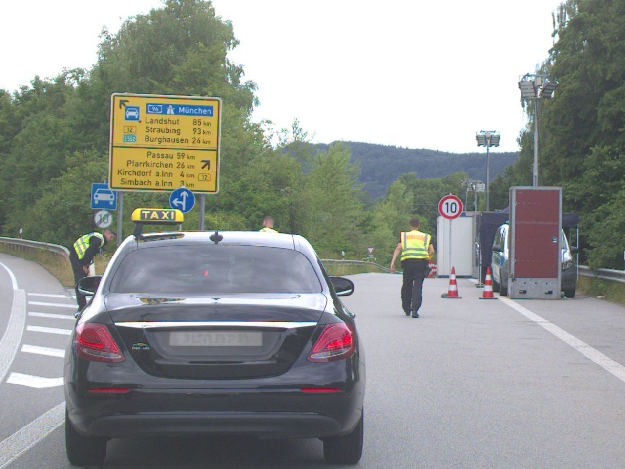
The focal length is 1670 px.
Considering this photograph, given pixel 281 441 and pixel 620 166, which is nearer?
pixel 281 441

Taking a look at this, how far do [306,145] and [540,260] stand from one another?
1220 inches

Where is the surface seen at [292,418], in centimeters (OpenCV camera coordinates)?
(-11, 103, 941)

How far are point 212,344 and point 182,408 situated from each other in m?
0.39

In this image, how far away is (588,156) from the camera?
5894 centimetres

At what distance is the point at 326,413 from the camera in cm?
941

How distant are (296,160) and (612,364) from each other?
142ft

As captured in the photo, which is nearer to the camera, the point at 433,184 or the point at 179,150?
the point at 433,184

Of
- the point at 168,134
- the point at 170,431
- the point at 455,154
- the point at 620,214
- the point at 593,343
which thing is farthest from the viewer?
the point at 620,214

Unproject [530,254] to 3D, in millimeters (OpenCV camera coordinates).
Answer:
(5229, 487, 39992)

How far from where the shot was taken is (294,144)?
6306cm

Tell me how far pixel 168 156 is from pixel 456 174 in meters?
12.8

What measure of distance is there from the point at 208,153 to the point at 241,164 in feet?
32.2

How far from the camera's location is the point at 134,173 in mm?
50527

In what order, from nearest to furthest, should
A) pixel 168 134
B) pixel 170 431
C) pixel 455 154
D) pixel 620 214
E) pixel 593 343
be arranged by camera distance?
pixel 170 431 → pixel 593 343 → pixel 455 154 → pixel 168 134 → pixel 620 214

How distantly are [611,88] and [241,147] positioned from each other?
13429 mm

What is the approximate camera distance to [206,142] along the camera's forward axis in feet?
167

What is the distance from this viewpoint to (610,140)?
58.7 meters

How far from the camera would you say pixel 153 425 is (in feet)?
30.5

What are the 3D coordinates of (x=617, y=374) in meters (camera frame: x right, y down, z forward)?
(3.25, 1.48, 17.75)

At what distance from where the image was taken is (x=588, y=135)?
5930 centimetres

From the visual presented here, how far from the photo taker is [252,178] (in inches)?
2459
